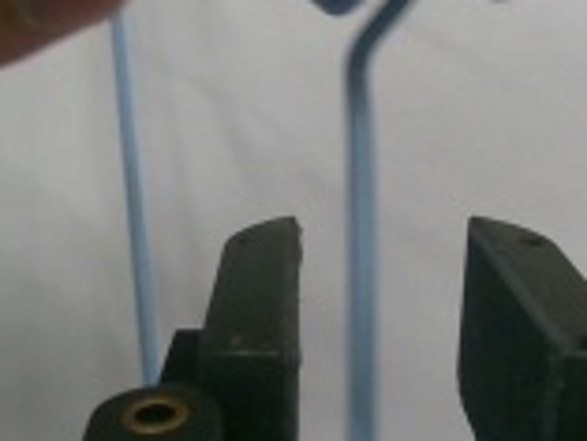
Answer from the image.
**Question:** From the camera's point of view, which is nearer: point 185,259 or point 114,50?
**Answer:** point 185,259

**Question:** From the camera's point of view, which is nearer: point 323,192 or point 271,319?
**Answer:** point 271,319

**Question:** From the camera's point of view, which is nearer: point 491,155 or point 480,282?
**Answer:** point 480,282

